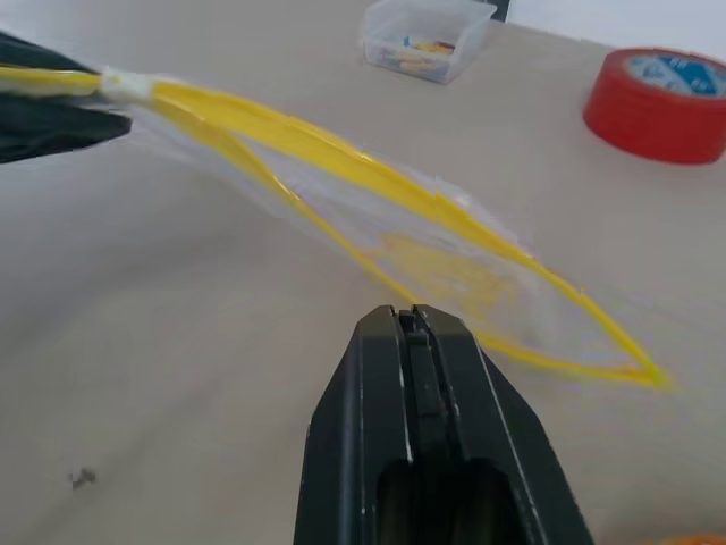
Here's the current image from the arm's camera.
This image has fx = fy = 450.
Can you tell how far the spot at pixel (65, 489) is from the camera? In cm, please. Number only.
15
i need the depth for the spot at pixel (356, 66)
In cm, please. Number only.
43
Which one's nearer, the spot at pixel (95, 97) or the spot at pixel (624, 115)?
spot at pixel (95, 97)
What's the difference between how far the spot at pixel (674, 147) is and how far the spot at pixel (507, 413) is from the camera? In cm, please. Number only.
26
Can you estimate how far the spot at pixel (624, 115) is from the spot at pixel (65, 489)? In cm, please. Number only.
41
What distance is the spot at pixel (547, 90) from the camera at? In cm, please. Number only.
41
